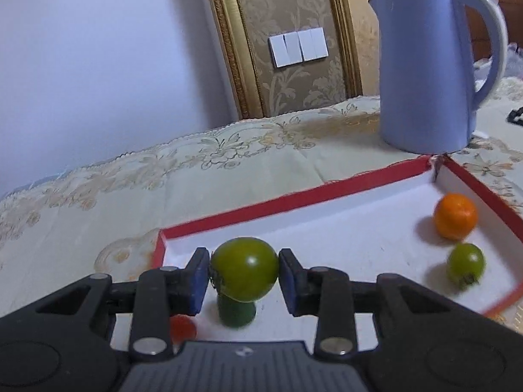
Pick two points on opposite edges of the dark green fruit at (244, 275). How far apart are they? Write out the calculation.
True span ~ 3.1 cm
Edge pixels: (244, 237), (244, 302)
Apparent span = 302 - 237 = 65 px
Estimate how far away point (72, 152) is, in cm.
85.3
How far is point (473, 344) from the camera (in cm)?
5.0
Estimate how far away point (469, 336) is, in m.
0.05
